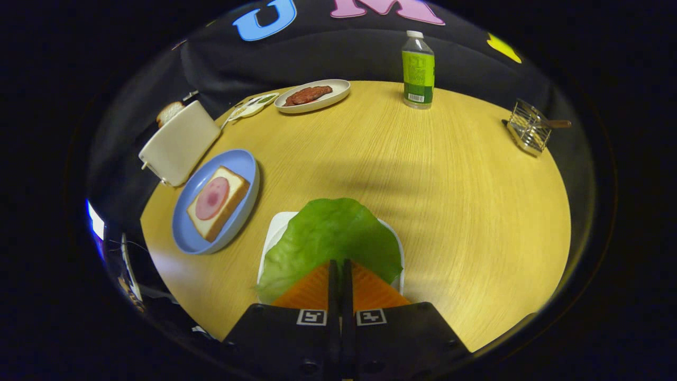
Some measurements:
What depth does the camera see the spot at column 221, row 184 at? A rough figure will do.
0.22 metres
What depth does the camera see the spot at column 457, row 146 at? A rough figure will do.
0.21 metres
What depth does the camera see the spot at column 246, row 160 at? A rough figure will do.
0.24 metres
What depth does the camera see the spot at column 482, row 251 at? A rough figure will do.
0.13 metres
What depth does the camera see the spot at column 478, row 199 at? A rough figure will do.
0.16 metres
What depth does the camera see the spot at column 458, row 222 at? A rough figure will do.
0.15 metres
